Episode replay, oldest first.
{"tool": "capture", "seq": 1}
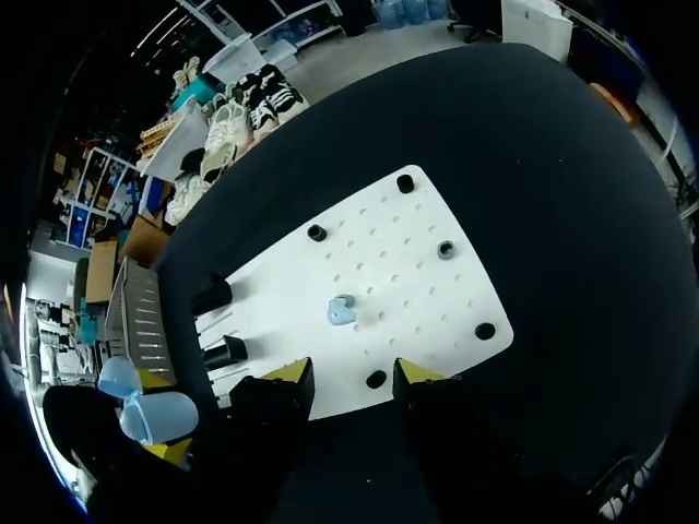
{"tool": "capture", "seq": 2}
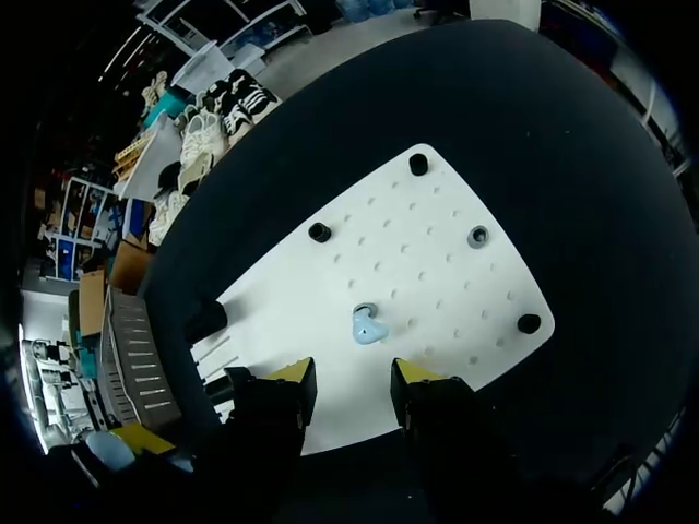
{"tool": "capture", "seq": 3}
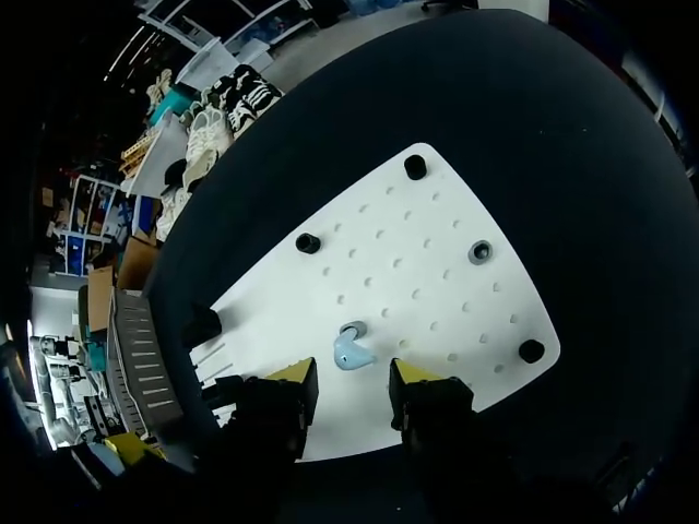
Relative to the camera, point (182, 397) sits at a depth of 23 centimeters.
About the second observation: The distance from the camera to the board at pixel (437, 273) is 13 centimeters.
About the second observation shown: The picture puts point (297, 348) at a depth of 15 centimeters.
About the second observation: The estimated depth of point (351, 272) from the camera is 15 centimeters.
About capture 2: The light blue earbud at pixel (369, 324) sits 11 centimeters from the camera.
